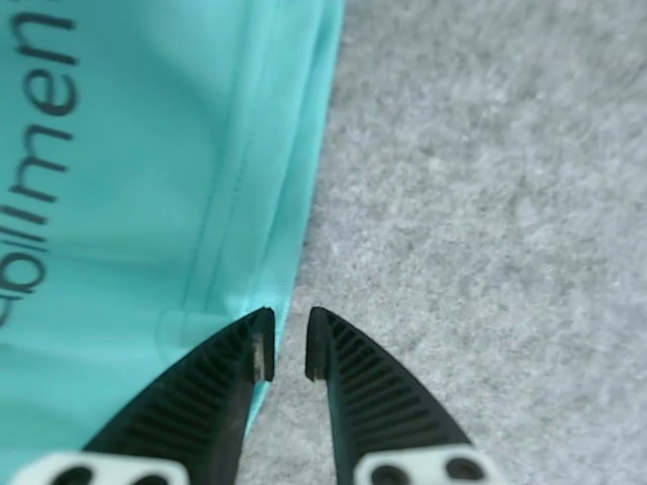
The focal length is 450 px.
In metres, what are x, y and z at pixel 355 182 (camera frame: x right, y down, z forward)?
(0.007, -0.018, 0.132)

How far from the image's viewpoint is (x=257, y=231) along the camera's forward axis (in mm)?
127

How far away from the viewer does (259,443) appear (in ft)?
0.51

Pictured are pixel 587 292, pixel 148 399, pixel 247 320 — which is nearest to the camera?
pixel 148 399

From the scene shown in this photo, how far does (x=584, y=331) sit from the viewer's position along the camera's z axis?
14.7 centimetres

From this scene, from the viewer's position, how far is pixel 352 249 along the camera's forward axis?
0.453ft

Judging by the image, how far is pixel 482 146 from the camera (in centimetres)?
12.9

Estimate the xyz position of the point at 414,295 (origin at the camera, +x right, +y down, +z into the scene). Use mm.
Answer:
(26, 17, 143)

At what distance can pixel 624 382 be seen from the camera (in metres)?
0.15

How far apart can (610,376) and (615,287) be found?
0.104 feet

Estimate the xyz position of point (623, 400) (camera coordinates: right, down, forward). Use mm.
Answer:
(98, 53, 154)

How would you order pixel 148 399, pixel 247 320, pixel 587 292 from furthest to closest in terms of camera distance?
pixel 587 292 → pixel 247 320 → pixel 148 399

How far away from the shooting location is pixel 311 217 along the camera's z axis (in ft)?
0.44

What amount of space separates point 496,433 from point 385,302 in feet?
0.20

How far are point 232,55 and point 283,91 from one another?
15 mm

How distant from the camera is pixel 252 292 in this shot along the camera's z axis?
0.13 meters

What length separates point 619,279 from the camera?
142 mm

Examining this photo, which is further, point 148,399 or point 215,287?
point 215,287

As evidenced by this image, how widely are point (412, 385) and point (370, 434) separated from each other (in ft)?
0.05

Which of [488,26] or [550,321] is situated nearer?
[488,26]

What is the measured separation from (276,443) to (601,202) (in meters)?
0.13

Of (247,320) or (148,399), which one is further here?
(247,320)

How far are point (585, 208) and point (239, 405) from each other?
0.11 m
